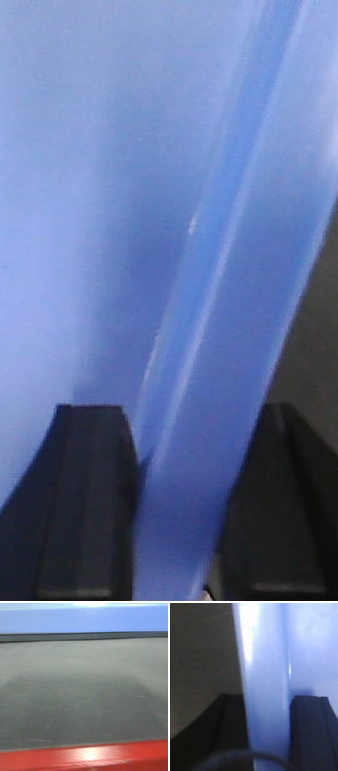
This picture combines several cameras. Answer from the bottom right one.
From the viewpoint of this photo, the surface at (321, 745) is 3 inches away.
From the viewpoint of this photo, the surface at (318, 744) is 3 inches away.
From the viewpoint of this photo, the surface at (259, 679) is 4 inches away.
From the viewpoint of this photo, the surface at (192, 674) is 12 inches away.
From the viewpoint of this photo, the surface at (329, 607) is 5 inches away.
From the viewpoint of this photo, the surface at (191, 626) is 11 inches away.
